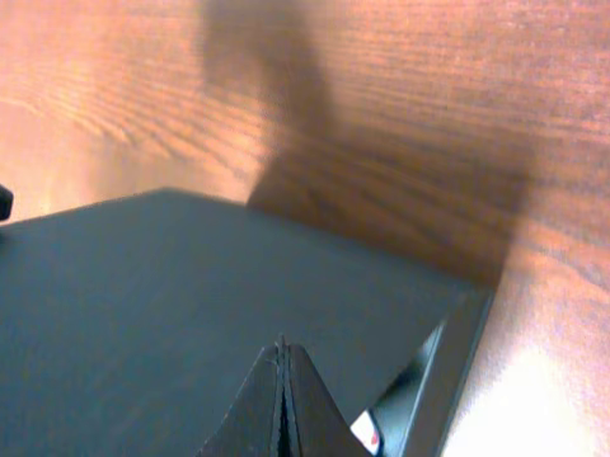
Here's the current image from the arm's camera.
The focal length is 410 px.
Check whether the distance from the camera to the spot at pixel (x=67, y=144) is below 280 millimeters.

No.

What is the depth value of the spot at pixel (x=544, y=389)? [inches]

9.1 inches.

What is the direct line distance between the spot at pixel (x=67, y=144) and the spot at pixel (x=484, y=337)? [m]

0.526 meters.

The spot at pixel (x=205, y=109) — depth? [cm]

38.6 centimeters.

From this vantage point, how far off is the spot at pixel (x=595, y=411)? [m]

0.219 meters.

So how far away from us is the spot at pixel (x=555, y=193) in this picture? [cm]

23.5 centimeters.

